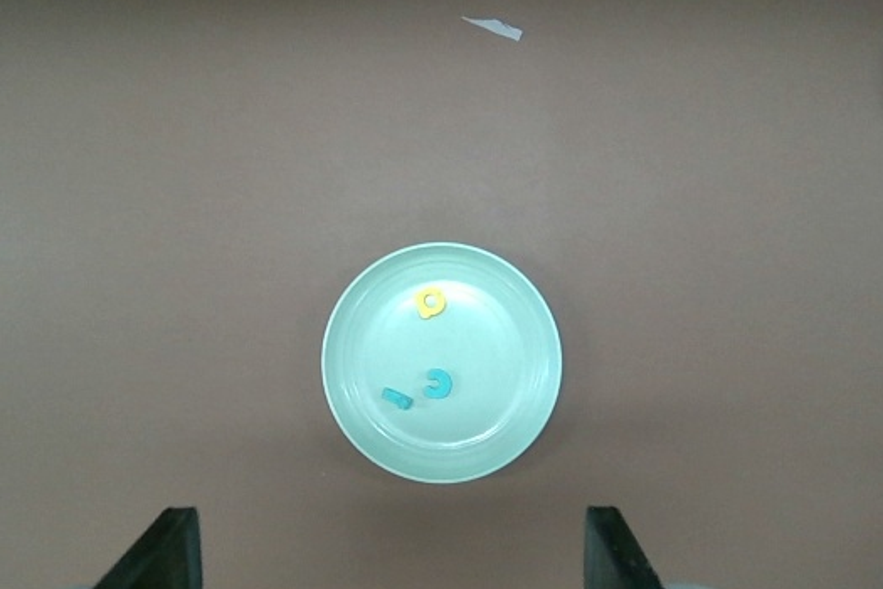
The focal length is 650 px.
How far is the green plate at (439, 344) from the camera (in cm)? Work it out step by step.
True size ≈ 19.7 cm
Opposite edges: (441, 243), (441, 482)
Size in the image = 482 - 243 = 239 px
Distance from the camera = focal length * true size / size in the image = 650 * 19.7 / 239 = 53.6 cm
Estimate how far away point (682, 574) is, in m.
0.544
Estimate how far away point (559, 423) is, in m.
0.554
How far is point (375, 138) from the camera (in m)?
0.571
